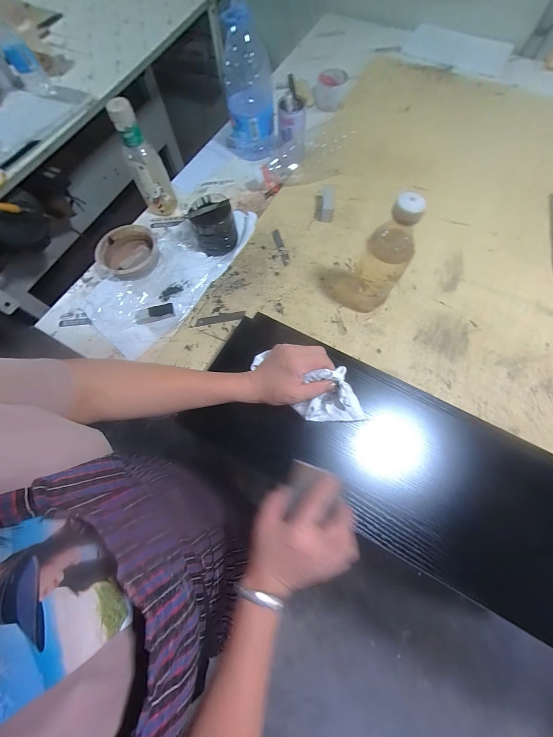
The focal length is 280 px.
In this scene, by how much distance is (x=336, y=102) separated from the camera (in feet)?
2.595

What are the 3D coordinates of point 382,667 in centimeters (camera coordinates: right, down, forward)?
(39.4, 111.3, 103.6)

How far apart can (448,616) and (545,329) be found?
1.088 m

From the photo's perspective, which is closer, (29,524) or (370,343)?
(29,524)

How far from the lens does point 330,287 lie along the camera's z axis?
0.576m

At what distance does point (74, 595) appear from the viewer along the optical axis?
0.197 m

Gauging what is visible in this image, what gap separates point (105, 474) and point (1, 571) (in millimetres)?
88

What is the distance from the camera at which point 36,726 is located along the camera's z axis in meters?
0.143

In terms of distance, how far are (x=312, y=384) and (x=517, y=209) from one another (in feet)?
2.193

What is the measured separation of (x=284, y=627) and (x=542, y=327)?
1360 mm

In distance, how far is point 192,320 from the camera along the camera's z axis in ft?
1.835

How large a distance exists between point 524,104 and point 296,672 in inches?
78.63

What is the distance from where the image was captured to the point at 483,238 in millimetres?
611

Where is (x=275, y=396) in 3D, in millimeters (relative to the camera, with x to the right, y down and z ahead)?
(-1, 39, 387)

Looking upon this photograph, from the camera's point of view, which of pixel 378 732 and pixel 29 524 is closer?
pixel 29 524

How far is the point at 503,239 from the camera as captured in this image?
0.608 metres

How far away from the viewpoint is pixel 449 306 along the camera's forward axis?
0.550 m

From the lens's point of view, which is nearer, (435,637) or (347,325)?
(347,325)

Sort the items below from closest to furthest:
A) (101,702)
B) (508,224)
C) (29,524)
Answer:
1. (101,702)
2. (29,524)
3. (508,224)

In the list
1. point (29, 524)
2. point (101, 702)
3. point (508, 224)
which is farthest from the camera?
point (508, 224)

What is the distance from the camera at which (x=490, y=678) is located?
0.981 meters

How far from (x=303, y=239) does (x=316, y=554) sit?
0.586m

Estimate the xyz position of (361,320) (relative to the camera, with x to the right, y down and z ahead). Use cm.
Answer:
(16.6, -9.3, 54.3)
